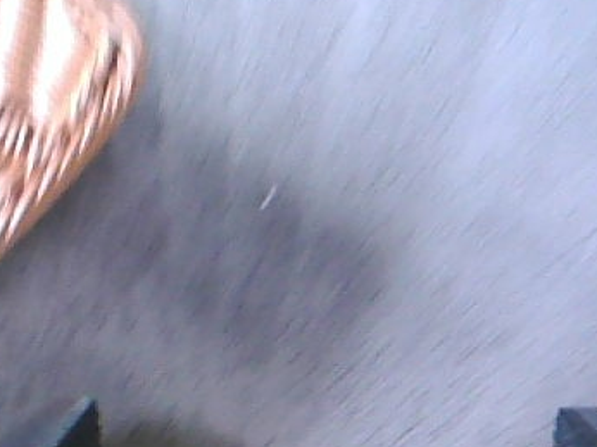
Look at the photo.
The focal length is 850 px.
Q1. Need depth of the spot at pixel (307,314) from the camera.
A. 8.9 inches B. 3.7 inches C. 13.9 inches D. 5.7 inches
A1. C

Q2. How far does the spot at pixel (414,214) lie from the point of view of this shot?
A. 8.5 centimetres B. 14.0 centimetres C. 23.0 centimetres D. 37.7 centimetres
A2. D

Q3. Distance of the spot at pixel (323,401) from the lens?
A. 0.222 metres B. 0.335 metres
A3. B

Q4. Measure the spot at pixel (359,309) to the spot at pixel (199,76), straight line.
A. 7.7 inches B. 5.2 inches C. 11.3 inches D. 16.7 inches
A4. B

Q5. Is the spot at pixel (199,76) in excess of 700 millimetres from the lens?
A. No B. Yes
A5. A

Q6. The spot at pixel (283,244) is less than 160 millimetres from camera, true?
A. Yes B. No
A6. B

